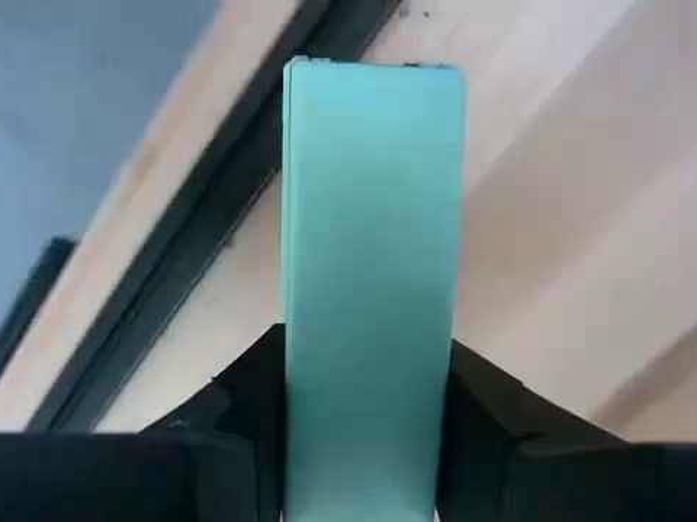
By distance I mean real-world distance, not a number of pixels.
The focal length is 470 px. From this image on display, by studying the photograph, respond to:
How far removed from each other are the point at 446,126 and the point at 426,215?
0.013 metres

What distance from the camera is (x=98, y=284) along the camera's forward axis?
0.159 m

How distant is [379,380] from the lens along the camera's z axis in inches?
2.90

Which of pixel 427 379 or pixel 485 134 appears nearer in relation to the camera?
pixel 427 379

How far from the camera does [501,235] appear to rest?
152 mm

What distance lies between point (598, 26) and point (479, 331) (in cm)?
9.5

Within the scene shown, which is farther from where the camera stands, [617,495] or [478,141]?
[478,141]

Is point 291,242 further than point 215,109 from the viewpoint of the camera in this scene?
No

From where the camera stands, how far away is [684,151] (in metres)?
0.142

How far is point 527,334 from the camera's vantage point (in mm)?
161

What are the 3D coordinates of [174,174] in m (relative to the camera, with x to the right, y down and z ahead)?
(-0.056, -0.028, 0.147)

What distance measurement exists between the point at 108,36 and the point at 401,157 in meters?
0.847

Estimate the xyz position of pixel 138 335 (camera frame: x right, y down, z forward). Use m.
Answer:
(-0.077, 0.028, 0.167)

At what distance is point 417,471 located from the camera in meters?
0.078

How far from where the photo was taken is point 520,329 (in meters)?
0.161

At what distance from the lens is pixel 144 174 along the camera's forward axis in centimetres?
14.6

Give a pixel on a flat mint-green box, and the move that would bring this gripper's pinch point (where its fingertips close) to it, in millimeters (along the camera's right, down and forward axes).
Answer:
[372, 276], offset (2, -18, -38)

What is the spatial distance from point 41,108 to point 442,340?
92.8cm
